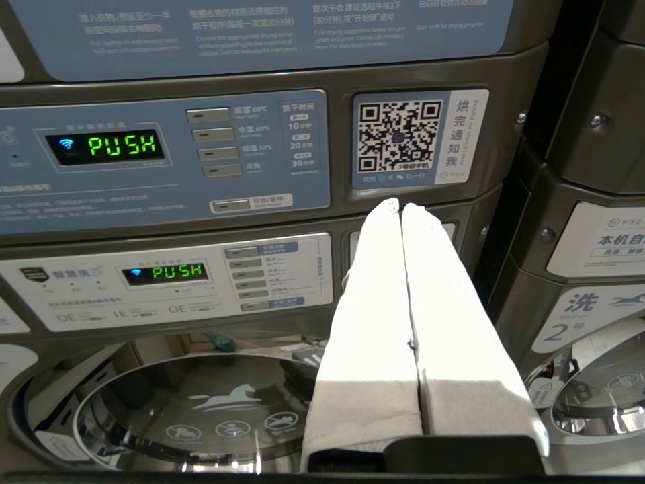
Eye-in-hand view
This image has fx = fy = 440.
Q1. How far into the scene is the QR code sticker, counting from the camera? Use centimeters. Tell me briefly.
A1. 33.0 cm or so.

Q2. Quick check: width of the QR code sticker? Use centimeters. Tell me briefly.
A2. Something like 6.3 cm.

